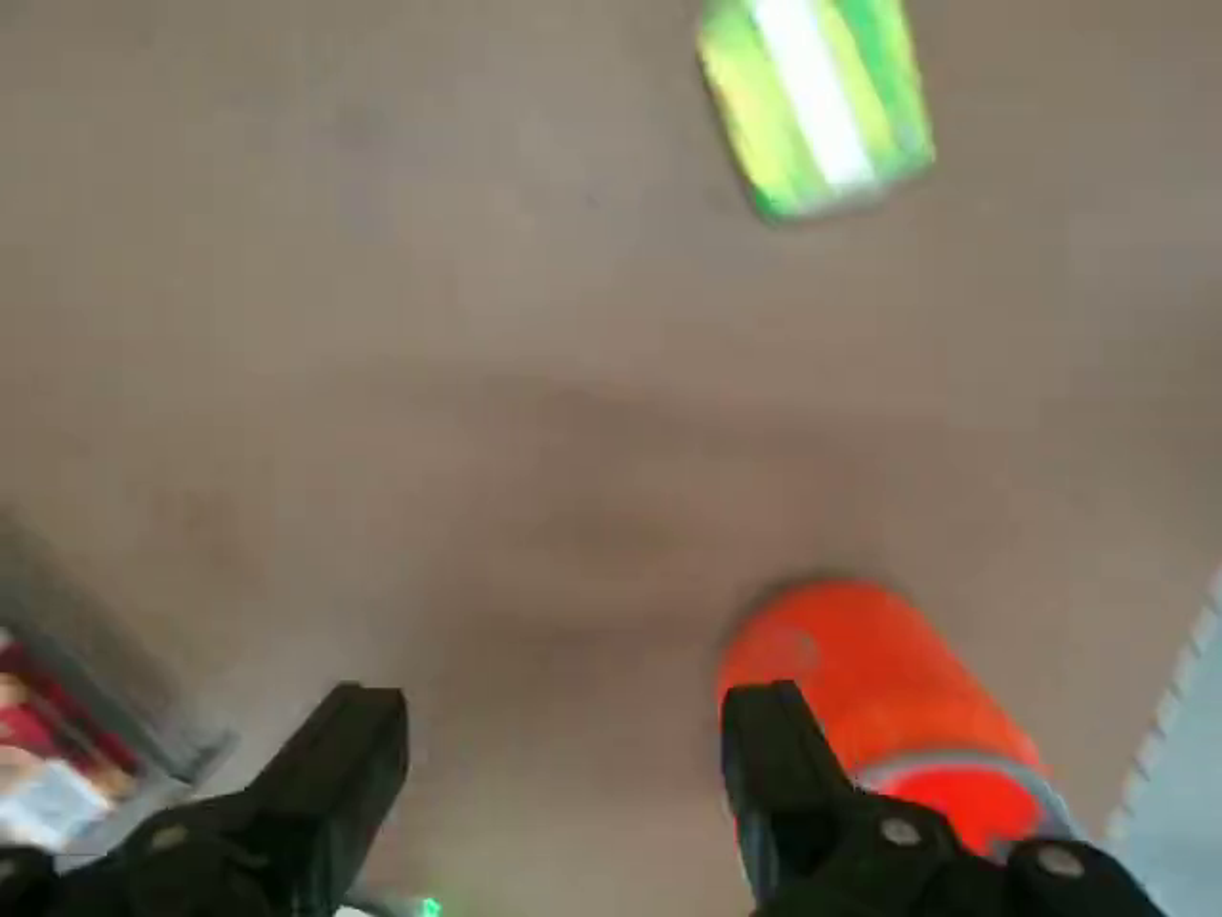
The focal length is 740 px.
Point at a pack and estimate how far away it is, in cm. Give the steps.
Position in the image: (816, 106)
Edge pixels: (720, 118), (918, 75)
Span in pixels = √((918 − 720)² + (118 − 75)²) = 203 px
Physical span ≈ 11.9 cm
Depth = focal length × physical span ÷ span in pixels = 740 × 11.9 ÷ 203 = 43.4 cm
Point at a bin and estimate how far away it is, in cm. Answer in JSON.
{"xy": [883, 709], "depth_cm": 41.2}
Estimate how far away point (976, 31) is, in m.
0.475
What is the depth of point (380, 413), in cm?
53.1
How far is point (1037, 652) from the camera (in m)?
0.596
